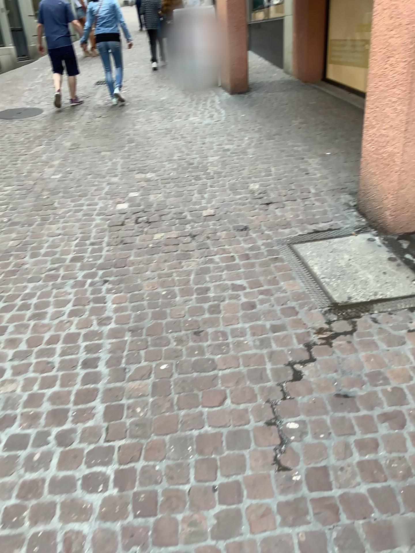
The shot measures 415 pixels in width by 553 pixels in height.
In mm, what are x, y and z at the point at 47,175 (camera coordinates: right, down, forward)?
(-1603, -963, 4629)

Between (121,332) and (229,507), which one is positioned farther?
(121,332)

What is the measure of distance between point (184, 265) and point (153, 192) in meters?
1.33

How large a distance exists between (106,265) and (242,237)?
0.95 metres

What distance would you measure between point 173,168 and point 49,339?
8.45 feet

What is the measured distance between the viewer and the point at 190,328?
239 centimetres

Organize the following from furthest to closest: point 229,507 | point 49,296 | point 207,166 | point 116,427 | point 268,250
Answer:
point 207,166 → point 268,250 → point 49,296 → point 116,427 → point 229,507

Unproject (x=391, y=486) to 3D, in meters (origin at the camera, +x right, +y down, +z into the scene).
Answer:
(0.62, 0.72, 1.54)

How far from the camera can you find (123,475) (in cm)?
167

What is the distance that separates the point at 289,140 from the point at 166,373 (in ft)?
11.6

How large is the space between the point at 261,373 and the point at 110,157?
3558 mm

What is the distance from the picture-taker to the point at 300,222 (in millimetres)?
3334

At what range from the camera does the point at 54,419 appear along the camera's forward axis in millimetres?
1917

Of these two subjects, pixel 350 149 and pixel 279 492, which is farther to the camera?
pixel 350 149

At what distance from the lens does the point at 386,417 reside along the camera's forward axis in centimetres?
178

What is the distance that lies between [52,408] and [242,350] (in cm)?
89

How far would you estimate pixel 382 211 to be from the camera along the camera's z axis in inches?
122

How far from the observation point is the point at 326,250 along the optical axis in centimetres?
297

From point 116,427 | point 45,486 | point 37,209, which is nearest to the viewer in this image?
point 45,486

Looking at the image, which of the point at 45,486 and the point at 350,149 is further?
the point at 350,149

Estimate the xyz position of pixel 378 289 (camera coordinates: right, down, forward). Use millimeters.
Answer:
(953, 106, 2549)

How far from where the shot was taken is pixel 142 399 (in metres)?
1.98

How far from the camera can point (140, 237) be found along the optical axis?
130 inches
